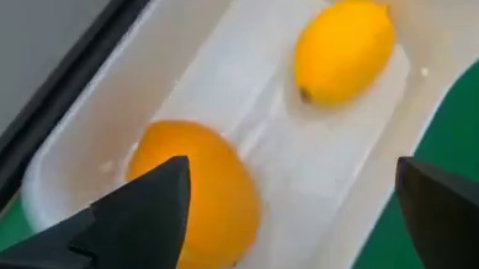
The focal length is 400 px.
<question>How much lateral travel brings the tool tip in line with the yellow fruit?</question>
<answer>right 3.6 cm</answer>
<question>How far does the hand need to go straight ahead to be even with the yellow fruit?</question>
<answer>11.5 cm</answer>
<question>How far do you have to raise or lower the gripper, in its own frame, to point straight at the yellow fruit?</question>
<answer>up 1.4 cm</answer>
